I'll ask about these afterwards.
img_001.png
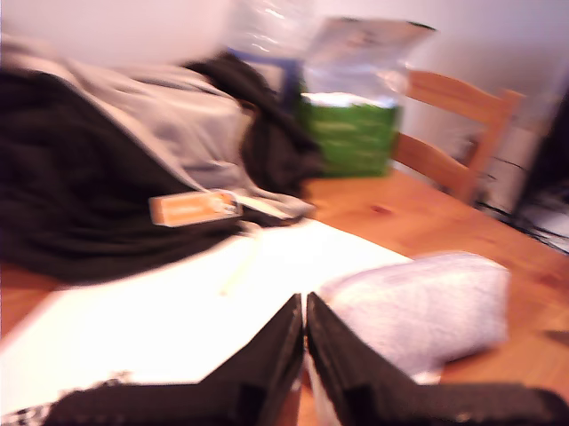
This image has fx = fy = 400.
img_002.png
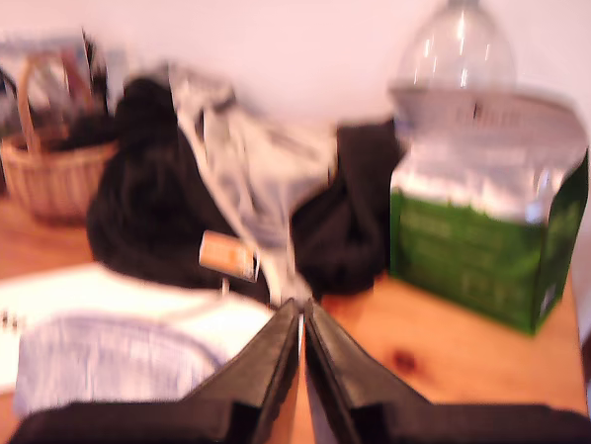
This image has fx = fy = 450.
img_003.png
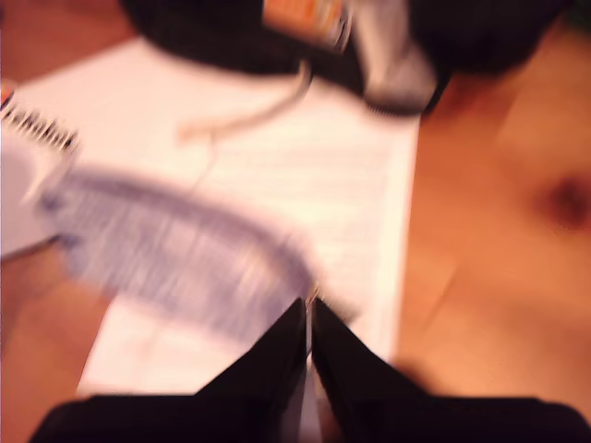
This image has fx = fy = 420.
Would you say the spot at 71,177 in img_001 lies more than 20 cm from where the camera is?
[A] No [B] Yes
[B]
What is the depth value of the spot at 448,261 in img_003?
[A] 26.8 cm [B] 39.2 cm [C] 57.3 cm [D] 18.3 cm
[A]
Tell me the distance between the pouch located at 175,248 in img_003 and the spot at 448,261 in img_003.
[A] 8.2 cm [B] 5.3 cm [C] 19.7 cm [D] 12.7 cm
[C]
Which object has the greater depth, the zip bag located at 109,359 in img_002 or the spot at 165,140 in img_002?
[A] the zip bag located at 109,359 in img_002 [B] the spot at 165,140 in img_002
[B]
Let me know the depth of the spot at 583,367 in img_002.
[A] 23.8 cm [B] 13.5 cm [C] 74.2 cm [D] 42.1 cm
[D]
